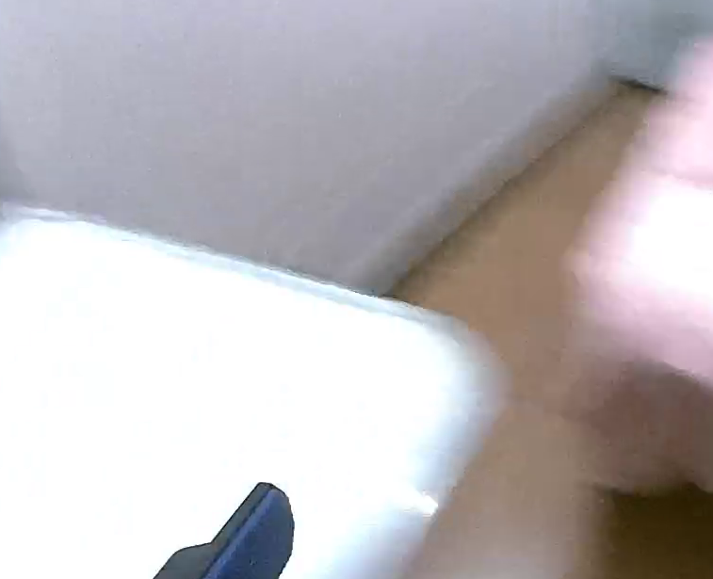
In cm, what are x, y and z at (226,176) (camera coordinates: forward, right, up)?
(84.6, -20.2, 16.8)

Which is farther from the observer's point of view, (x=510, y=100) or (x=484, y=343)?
(x=510, y=100)

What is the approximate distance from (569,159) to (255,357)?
1.784 metres

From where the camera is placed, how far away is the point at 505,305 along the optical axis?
4.067 ft

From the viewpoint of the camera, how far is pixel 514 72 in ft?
5.006

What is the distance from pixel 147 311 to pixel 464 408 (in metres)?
0.175

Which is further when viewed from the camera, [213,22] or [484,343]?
[484,343]

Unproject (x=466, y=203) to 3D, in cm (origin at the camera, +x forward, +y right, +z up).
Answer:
(149.4, 28.7, 22.9)

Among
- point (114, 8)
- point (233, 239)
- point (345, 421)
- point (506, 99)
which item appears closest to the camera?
point (345, 421)

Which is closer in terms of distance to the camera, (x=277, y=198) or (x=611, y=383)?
(x=611, y=383)

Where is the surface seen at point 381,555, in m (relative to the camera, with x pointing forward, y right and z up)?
(0.157, 0.004, -0.078)

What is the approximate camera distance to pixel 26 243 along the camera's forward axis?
402mm

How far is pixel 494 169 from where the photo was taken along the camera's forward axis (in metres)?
1.584

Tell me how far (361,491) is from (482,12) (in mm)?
1396

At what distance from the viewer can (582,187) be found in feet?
5.350

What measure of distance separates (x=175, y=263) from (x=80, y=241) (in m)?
0.114

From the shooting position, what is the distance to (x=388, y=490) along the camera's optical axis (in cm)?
17.5

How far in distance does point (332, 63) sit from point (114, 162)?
442 mm

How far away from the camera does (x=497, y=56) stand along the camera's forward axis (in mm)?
1427

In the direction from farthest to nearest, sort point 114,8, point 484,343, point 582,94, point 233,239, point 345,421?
point 582,94
point 484,343
point 233,239
point 114,8
point 345,421

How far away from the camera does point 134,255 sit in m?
0.340

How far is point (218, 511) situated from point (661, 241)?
617 millimetres

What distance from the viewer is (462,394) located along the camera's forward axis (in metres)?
0.204
